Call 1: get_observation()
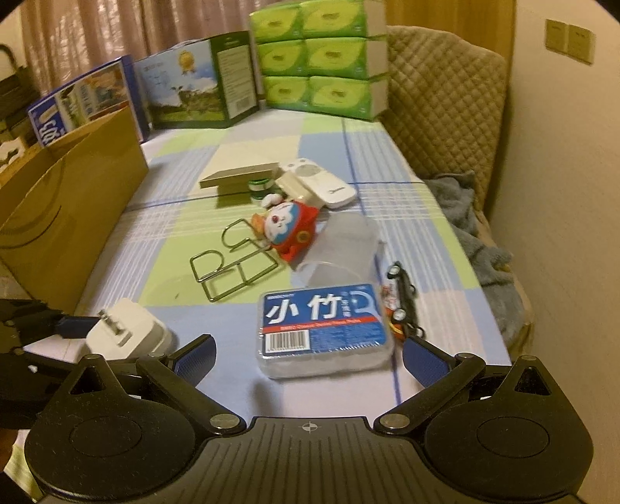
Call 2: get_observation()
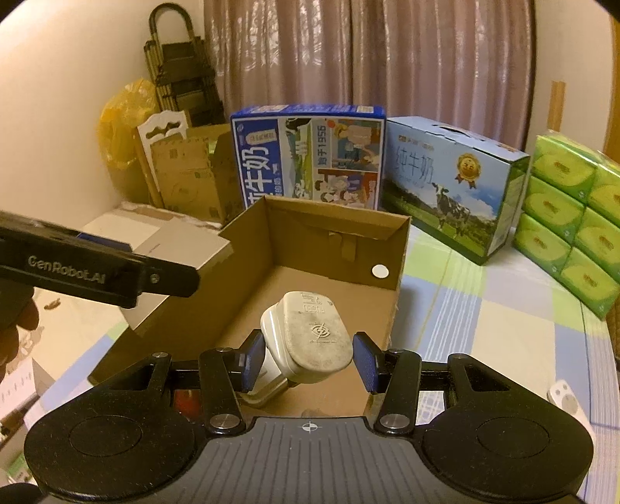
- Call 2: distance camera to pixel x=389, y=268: 16in
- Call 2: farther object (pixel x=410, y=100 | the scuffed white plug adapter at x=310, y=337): pixel x=410, y=100
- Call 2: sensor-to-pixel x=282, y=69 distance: 53in
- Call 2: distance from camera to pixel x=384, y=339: 14in
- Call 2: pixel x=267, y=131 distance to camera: 19in
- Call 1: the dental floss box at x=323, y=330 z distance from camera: 7in
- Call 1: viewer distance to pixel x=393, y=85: 22in
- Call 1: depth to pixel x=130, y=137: 14in
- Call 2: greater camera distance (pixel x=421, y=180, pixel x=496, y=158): pixel x=421, y=180
